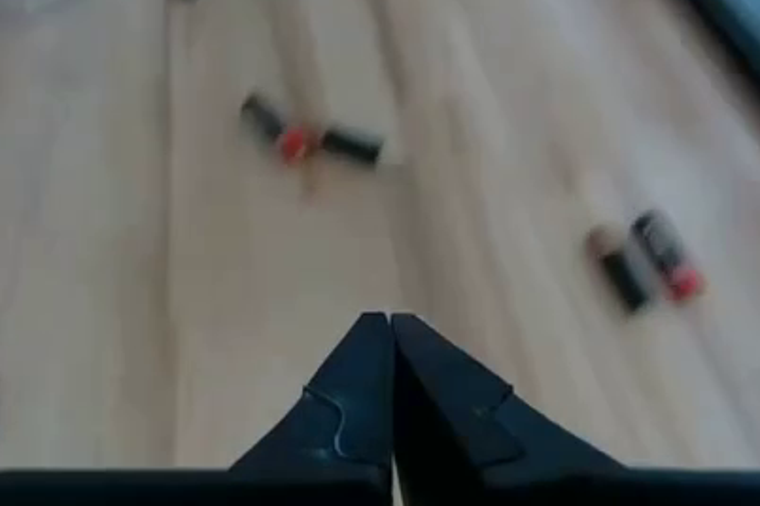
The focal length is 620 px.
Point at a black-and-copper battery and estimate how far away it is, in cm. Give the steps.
Position in the image: (609, 248)
Edge pixels: (596, 226), (646, 302)
Size in the image = sqrt((646 - 596)^2 + (302 - 226)^2) = 91 px
Physical size ≈ 4.6 cm
Distance = focal length * physical size / size in the image = 620 * 4.6 / 91 = 31.3 cm
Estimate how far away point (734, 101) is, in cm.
41.0
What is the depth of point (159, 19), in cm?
41.3
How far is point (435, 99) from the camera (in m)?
0.387
